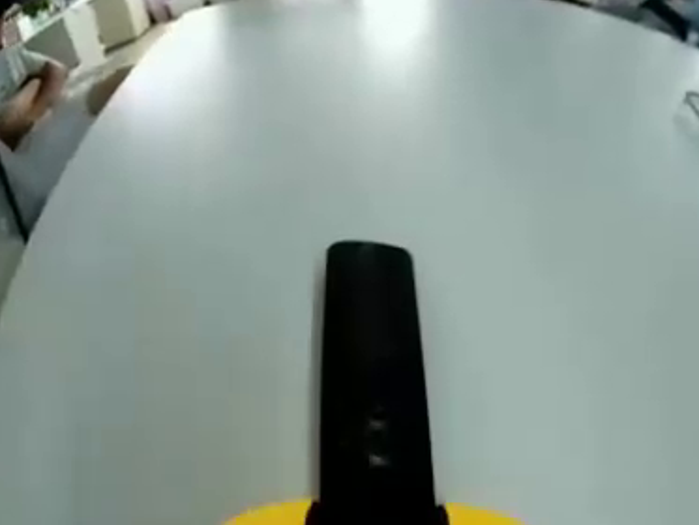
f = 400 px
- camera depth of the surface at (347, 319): 5.5 inches
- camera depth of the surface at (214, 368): 6.0 inches
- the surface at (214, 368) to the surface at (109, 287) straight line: 3.4 inches
